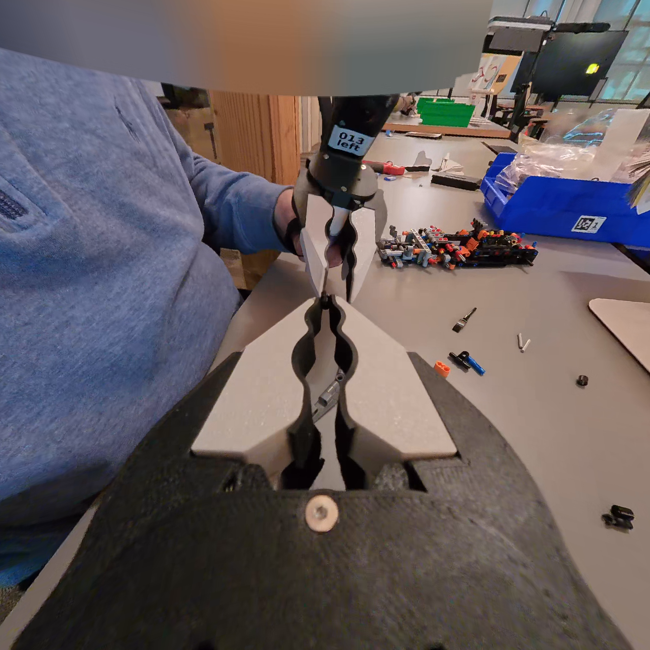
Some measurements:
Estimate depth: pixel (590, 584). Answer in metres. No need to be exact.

I'd estimate 0.16 m.

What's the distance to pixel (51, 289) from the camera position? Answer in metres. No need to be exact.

0.16 m from the camera.

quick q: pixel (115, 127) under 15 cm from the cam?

No.

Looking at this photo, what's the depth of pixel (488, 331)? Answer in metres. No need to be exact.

I'd say 0.32 m.

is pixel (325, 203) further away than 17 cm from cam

Yes.

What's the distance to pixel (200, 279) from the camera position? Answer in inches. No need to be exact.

Approximately 11 in.

